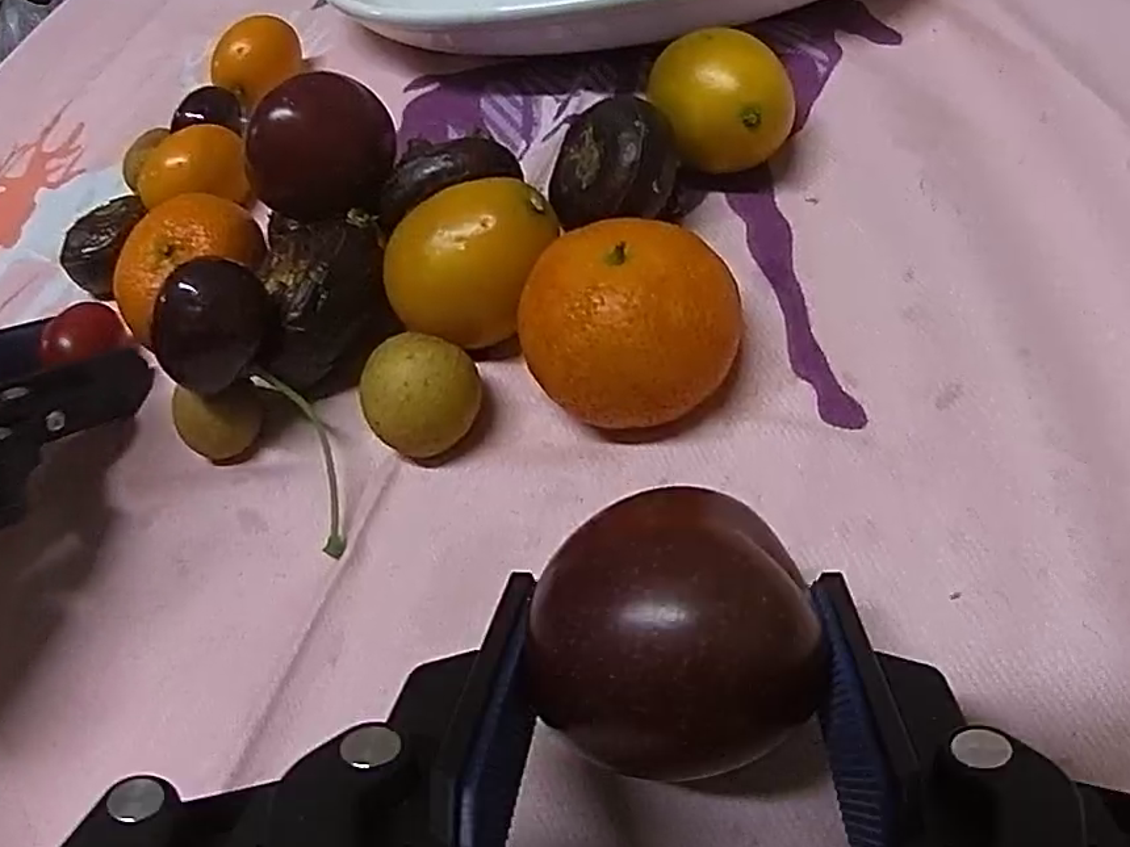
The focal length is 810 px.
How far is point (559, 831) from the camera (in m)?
0.119
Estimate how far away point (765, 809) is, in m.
0.117
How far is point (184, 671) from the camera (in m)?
0.141
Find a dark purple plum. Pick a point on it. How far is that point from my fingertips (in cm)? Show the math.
Where the fingertips would meet: pixel (686, 614), depth ≈ 12.9 cm
Dark purple plum: pixel (670, 633), depth ≈ 9.7 cm
Ahead = object depth − fingertip depth = 9.7 − 12.9 = -3.2 cm
Right of the fingertips ≈ -0.2 cm
Down from the fingertips ≈ -0.7 cm
Distance = √(ahead² + right² + down²) = √((-3.2)² + (-0.2)² + (-0.7)²) = 3.3 cm
